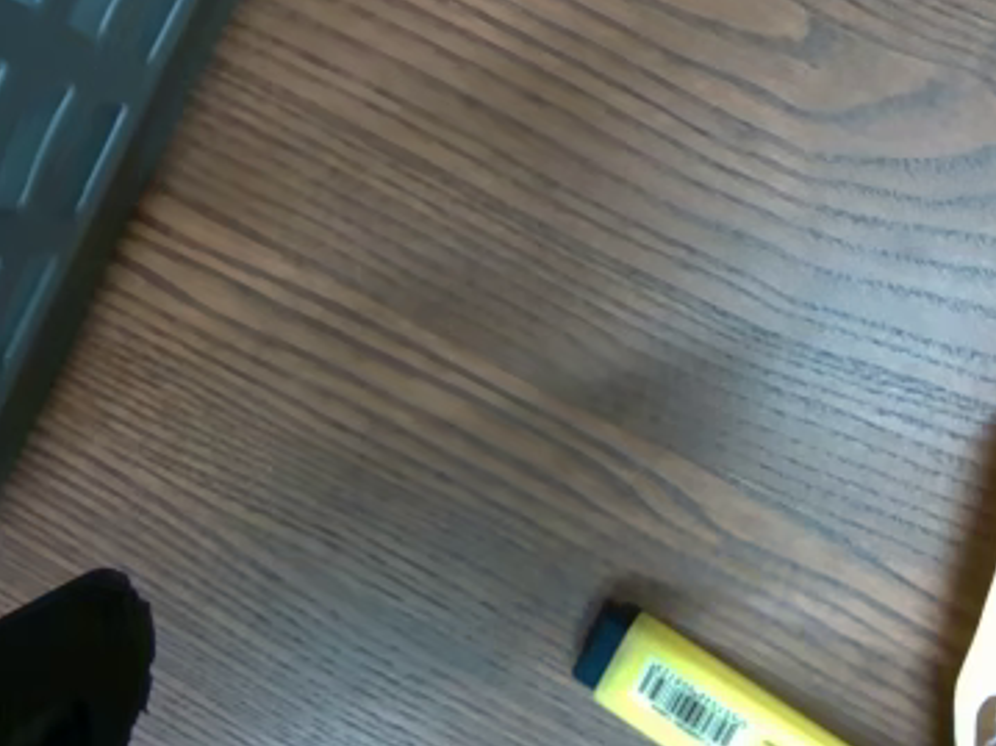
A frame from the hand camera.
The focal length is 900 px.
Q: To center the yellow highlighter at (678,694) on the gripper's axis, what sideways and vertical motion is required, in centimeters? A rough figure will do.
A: Right 1 centimeter; down 11 centimeters.
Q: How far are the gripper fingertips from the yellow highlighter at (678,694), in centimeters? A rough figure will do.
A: Roughly 14 centimeters.
